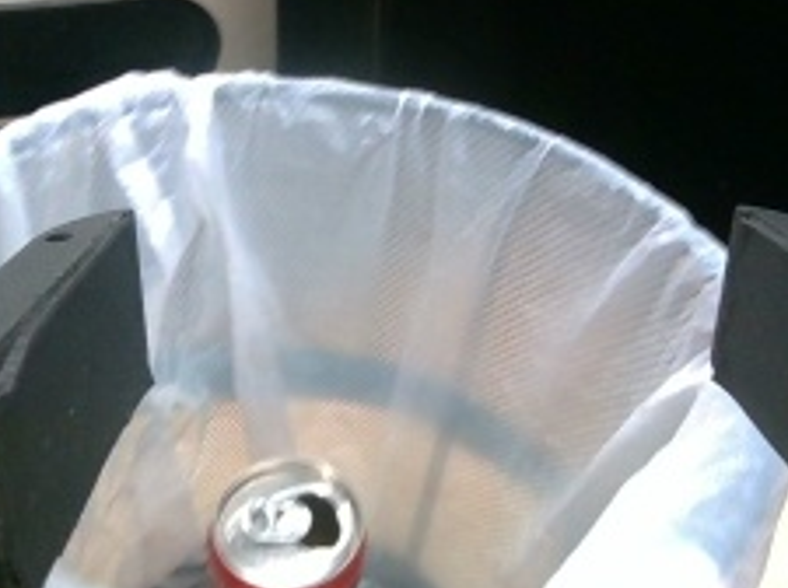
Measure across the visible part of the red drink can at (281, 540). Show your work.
Physical size ≈ 5.6 cm
Opposite edges: (208, 540), (365, 540)
Apparent size = 365 - 208 = 157 px
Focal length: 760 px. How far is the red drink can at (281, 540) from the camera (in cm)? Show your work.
Depth = focal length * physical size / apparent size = 760 * 5.6 / 157 = 27.1 cm
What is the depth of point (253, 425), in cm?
36.3
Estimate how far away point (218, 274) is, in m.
0.313
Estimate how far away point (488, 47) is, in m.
1.459
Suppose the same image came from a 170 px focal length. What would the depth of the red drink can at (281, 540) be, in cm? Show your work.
Depth = focal length * physical size / apparent size = 170 * 5.6 / 157 = 6.1 cm
